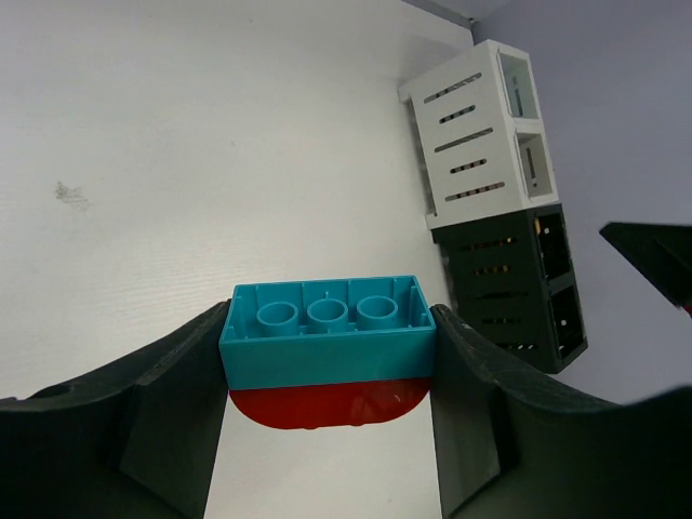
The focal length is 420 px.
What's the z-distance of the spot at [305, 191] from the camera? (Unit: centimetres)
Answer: ~42.3 cm.
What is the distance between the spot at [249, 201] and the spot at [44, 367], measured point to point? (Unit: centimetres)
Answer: ~19.7 cm.
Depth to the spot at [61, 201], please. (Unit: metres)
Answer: ~0.282 m.
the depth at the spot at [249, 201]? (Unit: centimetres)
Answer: ~37.9 cm.
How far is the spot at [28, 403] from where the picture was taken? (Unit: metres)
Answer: ~0.061 m.
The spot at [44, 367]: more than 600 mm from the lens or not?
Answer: No.
